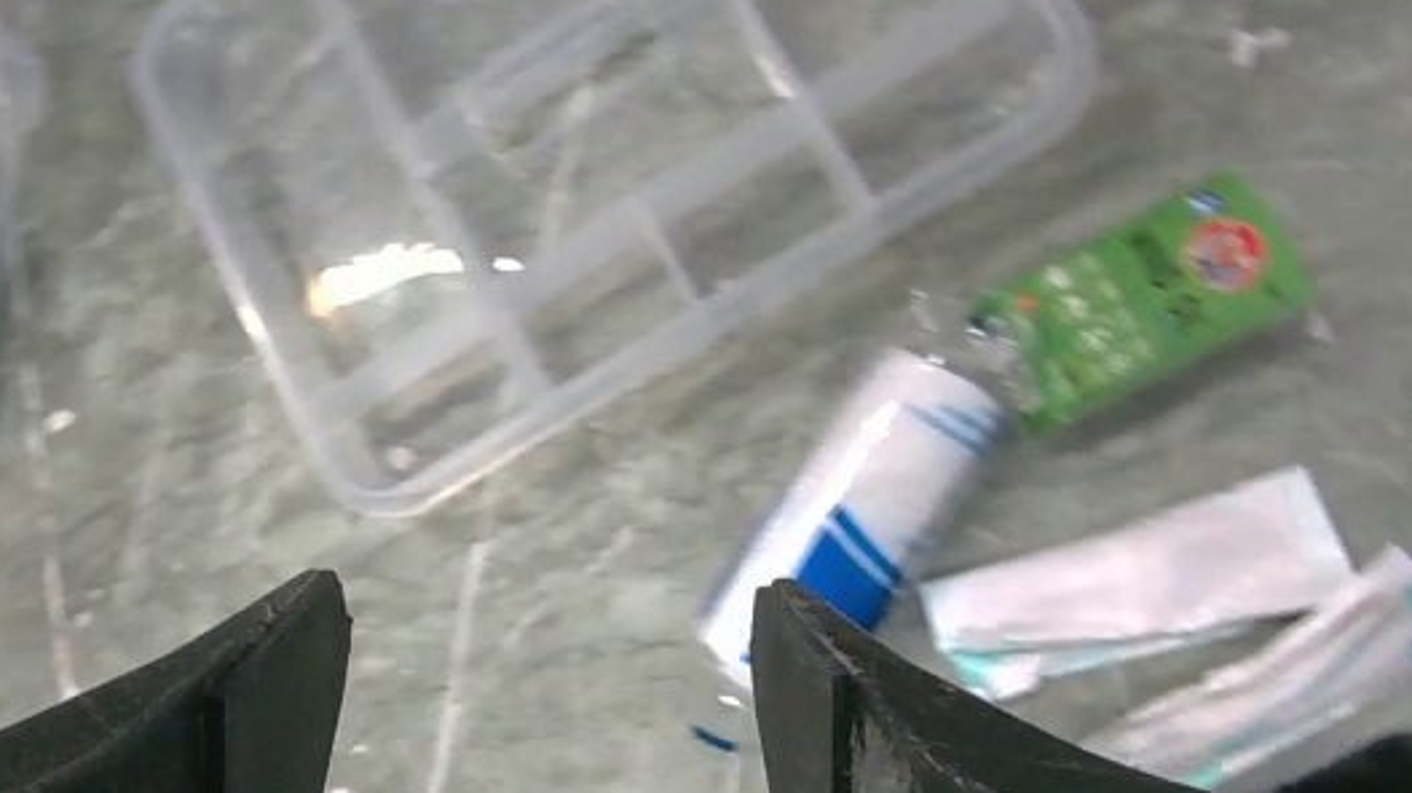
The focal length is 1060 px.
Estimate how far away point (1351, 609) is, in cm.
21.9
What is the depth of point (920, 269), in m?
0.255
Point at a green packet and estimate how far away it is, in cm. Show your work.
Pixel: (1196, 274)
Edge pixels: (1014, 366), (1284, 231)
Apparent size = sqrt((1284 - 1014)^2 + (366 - 231)^2) = 302 px
Real size: about 6.1 cm
Distance from the camera = focal length * real size / apparent size = 1060 * 6.1 / 302 = 21.4 cm
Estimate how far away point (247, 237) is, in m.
0.302
